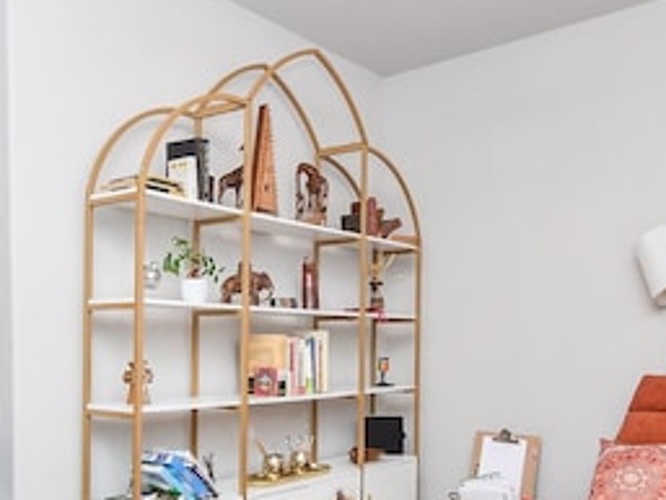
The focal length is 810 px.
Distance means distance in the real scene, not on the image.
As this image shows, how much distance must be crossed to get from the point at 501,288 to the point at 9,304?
2.37 m

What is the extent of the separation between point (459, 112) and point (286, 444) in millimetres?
1925

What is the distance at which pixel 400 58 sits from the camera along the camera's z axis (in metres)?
4.33

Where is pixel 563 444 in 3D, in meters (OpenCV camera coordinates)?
(1.08, 0.92, 3.74)

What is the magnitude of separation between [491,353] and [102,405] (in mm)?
2049

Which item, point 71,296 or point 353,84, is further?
point 353,84

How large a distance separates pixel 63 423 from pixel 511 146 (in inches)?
99.7

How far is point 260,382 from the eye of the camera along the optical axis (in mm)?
3190

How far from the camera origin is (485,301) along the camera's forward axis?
407 cm

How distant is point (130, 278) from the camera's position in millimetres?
3020

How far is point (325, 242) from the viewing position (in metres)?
3.94

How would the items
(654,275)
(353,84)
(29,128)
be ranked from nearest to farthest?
(29,128), (654,275), (353,84)

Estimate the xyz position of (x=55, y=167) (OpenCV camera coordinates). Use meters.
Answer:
(-0.95, -0.27, 2.79)

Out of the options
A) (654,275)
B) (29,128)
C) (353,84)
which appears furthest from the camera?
(353,84)

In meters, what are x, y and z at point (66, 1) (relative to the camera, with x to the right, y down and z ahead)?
(-0.93, -0.85, 2.90)

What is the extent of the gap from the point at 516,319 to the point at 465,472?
32.2 inches

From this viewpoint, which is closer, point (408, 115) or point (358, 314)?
point (358, 314)

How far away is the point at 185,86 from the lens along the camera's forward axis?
11.0ft

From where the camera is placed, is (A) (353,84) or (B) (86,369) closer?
(B) (86,369)

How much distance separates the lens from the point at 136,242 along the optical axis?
2.79 meters

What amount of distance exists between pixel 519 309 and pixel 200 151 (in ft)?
5.99

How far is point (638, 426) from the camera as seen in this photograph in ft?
10.5

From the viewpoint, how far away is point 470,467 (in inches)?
157
